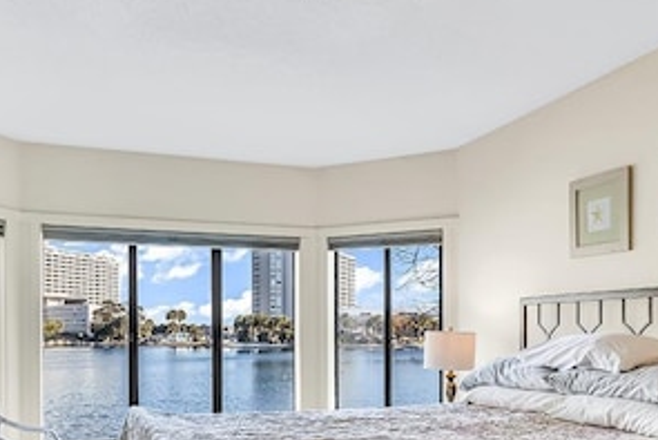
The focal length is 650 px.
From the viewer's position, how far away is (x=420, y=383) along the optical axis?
4939mm

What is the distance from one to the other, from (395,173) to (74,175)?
238 cm

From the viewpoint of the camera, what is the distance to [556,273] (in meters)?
3.87

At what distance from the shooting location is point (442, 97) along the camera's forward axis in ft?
12.7

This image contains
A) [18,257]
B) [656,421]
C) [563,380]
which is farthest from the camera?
[18,257]

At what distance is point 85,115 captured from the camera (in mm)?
4102

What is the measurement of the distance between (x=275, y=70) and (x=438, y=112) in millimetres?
1168

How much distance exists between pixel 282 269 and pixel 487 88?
2.30 meters

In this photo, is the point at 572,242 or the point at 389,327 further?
the point at 389,327

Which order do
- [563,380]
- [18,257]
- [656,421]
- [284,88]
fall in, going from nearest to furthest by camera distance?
[656,421], [563,380], [284,88], [18,257]

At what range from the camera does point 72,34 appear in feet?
10.00

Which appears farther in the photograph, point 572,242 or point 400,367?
point 400,367

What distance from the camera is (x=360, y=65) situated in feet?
11.2

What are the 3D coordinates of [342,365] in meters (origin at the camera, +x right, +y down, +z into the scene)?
(0.11, 1.21, 5.20)

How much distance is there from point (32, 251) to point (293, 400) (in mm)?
2273

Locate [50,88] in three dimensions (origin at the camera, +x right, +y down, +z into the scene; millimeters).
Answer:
(-1534, -694, 3669)

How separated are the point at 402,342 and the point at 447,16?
2.80m

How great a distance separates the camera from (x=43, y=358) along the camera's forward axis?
4.54 meters

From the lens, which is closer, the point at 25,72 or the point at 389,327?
the point at 25,72

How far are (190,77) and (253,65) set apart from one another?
1.21ft

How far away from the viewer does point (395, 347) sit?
5.04 m

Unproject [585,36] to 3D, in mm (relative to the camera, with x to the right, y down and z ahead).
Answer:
(1167, -806, 3141)

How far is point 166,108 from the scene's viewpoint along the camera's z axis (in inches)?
157
